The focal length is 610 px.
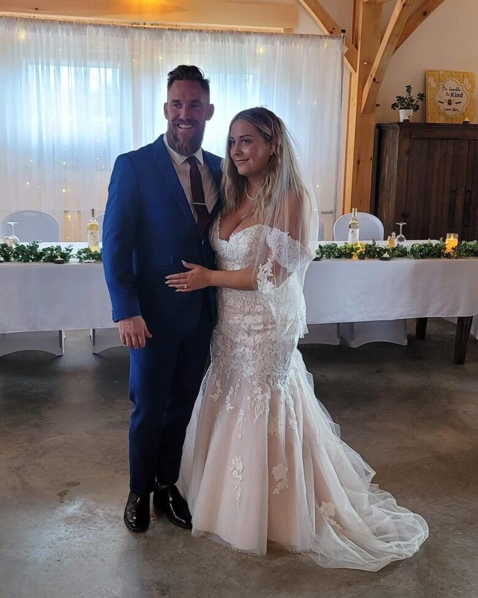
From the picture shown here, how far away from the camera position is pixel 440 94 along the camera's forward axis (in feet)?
22.9

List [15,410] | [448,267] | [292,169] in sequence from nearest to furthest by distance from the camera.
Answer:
[292,169], [15,410], [448,267]

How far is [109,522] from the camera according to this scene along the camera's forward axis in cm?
237

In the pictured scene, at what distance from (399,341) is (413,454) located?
174cm

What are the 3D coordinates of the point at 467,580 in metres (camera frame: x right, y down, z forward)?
(0.78, 0.96, 2.08)

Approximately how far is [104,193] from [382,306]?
3.62m

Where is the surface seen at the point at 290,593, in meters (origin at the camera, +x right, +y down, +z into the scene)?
(0.17, 0.96, 1.99)

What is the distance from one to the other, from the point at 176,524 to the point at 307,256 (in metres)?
1.13

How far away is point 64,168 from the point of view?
6.32 m

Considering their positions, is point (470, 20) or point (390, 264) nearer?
point (390, 264)

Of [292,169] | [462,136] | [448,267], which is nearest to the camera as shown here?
[292,169]

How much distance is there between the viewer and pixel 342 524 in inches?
87.5

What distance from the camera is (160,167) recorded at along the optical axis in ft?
6.72

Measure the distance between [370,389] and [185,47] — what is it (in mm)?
4236

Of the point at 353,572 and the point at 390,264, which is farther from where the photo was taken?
the point at 390,264

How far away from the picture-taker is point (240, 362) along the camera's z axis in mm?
2234

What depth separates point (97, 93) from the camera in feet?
20.4

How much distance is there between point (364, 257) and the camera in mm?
3998

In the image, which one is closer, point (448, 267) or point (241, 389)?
point (241, 389)

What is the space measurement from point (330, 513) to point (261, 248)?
996 millimetres

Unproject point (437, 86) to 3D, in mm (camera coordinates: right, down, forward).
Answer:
(2261, -2425, 6973)

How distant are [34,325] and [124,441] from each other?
3.07ft

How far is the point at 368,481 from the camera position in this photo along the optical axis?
2.58 meters
